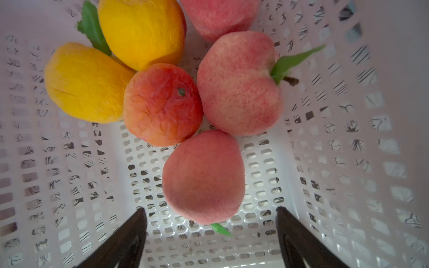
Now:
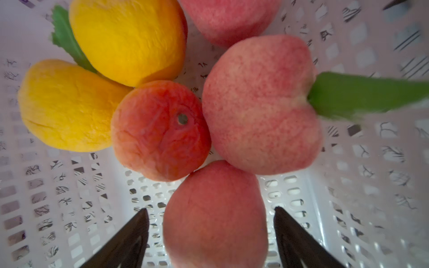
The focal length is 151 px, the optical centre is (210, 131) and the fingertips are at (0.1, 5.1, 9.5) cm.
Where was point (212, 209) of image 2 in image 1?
[202, 155]
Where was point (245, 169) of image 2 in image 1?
[228, 127]
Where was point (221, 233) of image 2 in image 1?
[209, 170]
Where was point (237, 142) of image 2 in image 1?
[222, 103]
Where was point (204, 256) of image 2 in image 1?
[196, 186]
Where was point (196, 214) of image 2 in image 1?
[190, 158]
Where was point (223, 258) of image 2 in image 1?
[210, 187]
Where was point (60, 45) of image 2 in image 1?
[84, 32]
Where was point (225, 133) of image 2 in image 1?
[213, 98]
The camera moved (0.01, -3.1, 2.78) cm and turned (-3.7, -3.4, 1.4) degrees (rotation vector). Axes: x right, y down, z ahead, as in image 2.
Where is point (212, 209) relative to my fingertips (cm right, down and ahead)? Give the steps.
Match in image 1: (202, 155)
Lens distortion: small
Without the rotation = (202, 155) rotated by (3.7, 3.4, -1.4) degrees = (211, 145)
Shift in y = 145 − 209 = -64 px
Pixels from centre = 145 − 131 = 14 px
Depth = (focal length × move down − pixels from centre × move ahead) ÷ shift = (151 × (-3.1) − 14 × 2.78) ÷ (-64) = (-468.1 − 38.92) ÷ (-64) = -507.02 ÷ (-64) = 7.9 cm
Right of the camera ≈ 0.1 cm
Down from the camera ≈ 3.8 cm
Offset = (right, down, depth) − fingertips = (0.1, 3.8, 7.9) − (0.1, 5.1, 9.5) = (0.0, -1.3, -1.6) cm
Between the fingers? no
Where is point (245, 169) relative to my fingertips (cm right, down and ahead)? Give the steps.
Match in image 1: (228, 127)
Lens distortion: small
Without the rotation = (228, 127) rotated by (3.7, 3.4, -1.4) degrees = (237, 117)
Shift in y = 117 − 169 = -52 px
Pixels from centre = 117 − 131 = -14 px
Depth = (focal length × move down − pixels from centre × move ahead) ÷ shift = (151 × (-3.1) − (-14) × 2.78) ÷ (-52) = (-468.1 − (-38.92)) ÷ (-52) = -429.18 ÷ (-52) = 8.3 cm
Right of the camera ≈ 1.9 cm
Down from the camera ≈ 1.9 cm
Offset = (right, down, depth) − fingertips = (1.9, 1.9, 8.3) − (0.1, 5.1, 9.5) = (1.8, -3.2, -1.2) cm
Between the fingers? no
